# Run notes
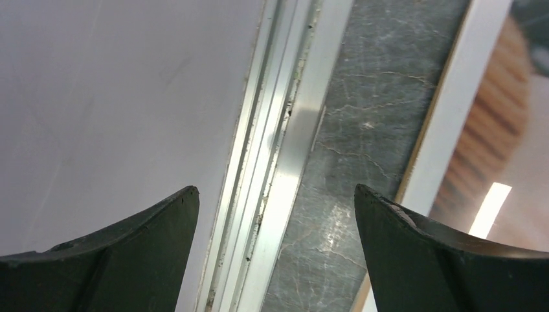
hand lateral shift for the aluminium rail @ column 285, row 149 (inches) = right by 0.3
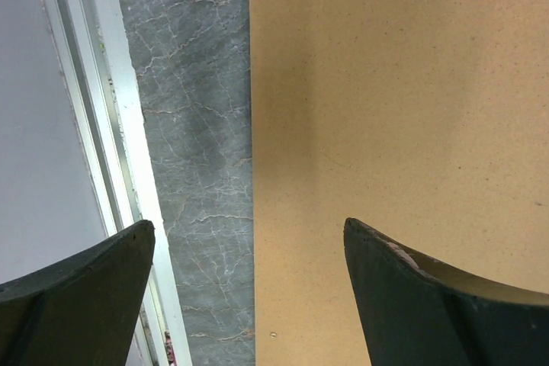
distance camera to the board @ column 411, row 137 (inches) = 6.7
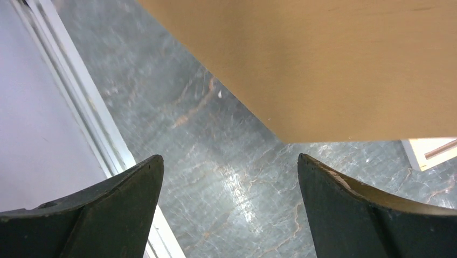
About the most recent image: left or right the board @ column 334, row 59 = right
